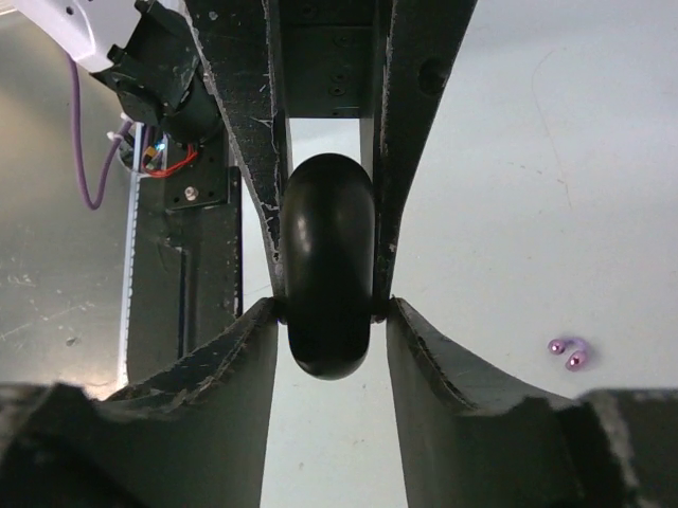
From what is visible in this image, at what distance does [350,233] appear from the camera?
11.3cm

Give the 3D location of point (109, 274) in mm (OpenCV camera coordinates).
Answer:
(-245, 22, 481)

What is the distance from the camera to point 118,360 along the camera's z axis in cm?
45.1

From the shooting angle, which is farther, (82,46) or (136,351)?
(136,351)

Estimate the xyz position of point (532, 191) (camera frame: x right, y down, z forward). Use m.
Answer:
(0.174, -0.057, 0.412)

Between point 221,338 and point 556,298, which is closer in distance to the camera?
point 221,338

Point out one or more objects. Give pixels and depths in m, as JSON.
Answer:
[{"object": "tiny lilac earbuds", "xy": [570, 352], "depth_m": 0.368}, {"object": "table", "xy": [623, 158], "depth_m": 0.403}]

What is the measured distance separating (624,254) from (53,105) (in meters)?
0.659

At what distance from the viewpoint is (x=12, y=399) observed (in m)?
0.034

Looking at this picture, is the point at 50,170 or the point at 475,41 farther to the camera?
the point at 50,170

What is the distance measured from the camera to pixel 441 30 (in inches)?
4.23

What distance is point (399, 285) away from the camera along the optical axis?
1.360 feet

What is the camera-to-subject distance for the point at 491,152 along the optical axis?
43.0 cm

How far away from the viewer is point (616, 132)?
0.410 m

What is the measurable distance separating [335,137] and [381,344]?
21.6cm

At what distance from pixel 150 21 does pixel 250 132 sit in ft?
1.078

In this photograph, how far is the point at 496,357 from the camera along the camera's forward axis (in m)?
0.380

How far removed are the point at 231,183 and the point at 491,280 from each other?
0.276m
